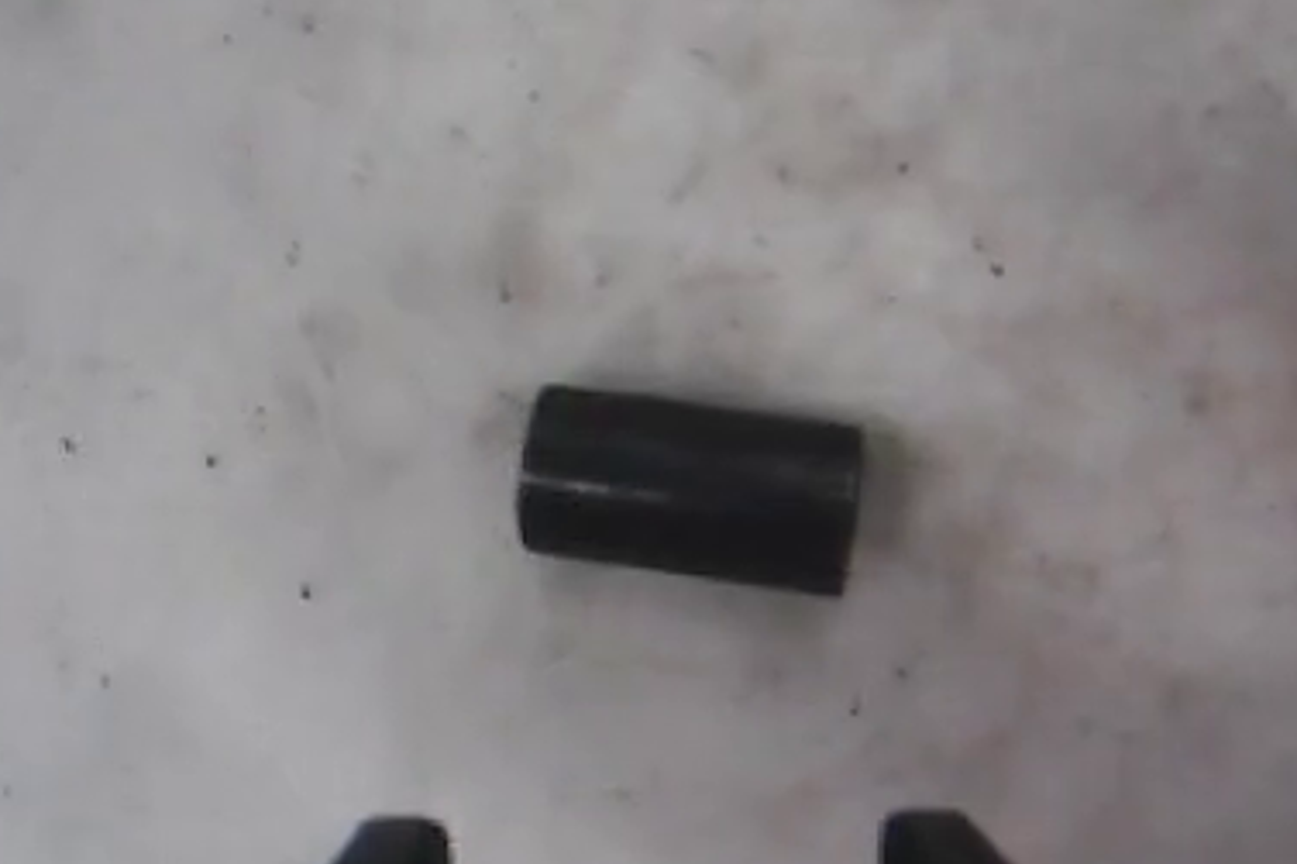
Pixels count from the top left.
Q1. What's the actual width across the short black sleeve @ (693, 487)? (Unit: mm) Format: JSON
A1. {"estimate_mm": 17}

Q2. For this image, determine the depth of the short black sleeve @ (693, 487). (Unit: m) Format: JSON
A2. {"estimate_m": 0.164}

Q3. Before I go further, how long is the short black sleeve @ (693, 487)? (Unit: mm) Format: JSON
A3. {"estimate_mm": 33}

